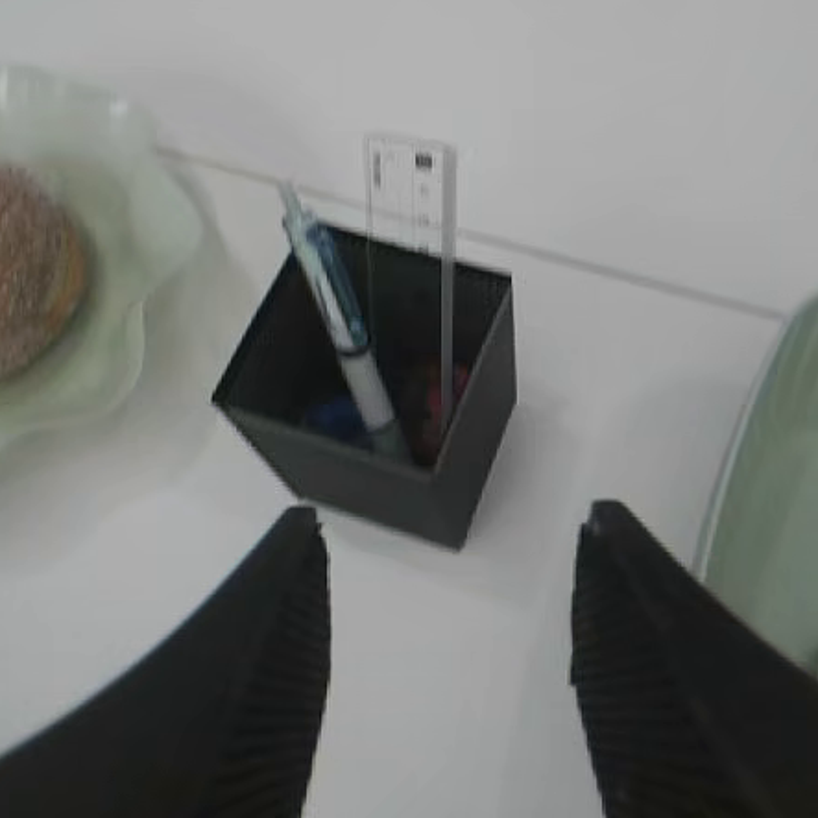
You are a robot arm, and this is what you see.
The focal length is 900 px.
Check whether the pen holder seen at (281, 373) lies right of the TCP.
No
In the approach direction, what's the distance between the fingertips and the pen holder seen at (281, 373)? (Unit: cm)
17.8cm
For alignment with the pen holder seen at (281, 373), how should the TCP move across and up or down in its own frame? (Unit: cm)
5.3cm to the left, then 6.5cm down
